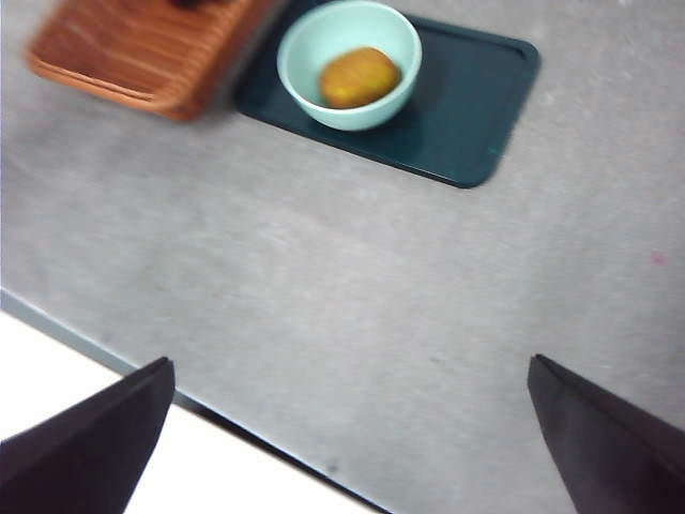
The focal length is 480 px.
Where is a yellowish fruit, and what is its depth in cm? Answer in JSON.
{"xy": [359, 78], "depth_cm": 41.0}
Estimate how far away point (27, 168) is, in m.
0.491
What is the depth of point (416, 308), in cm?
38.2
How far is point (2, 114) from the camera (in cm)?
52.4
